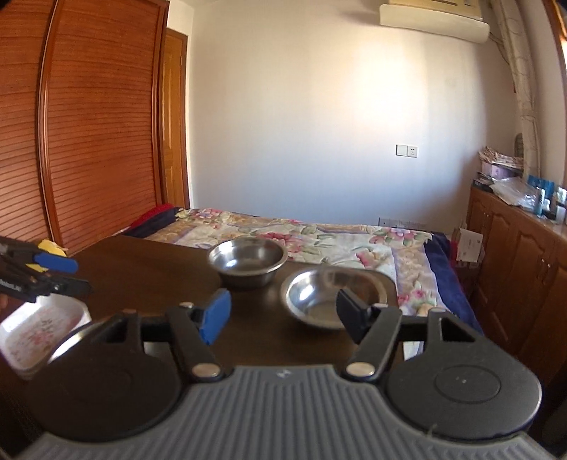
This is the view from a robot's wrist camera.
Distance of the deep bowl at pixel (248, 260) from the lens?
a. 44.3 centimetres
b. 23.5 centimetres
a. 44.3 centimetres
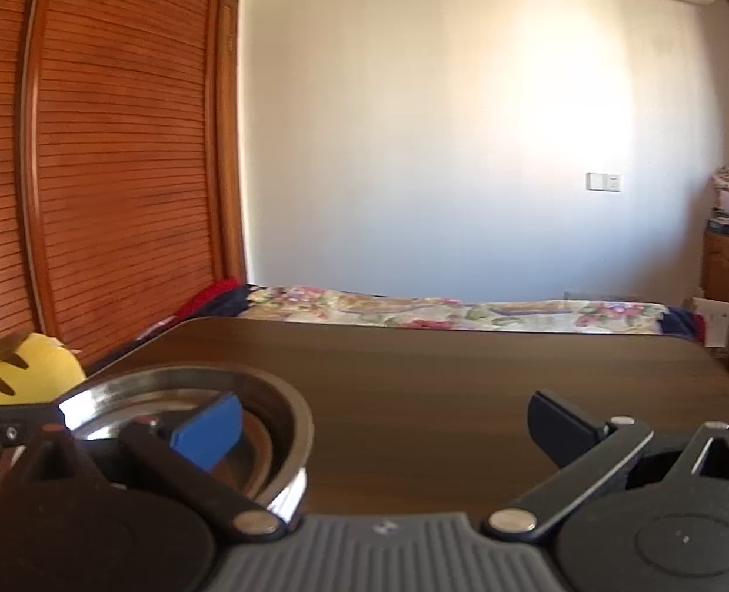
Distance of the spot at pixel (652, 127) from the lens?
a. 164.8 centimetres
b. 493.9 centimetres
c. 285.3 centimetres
a. 164.8 centimetres
